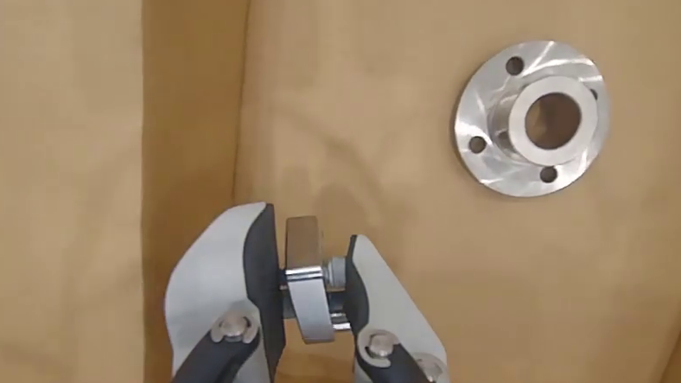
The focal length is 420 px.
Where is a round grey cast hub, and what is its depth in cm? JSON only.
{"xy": [531, 125], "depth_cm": 15.6}
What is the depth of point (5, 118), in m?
0.121
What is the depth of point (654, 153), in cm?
15.3
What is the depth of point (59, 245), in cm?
12.5
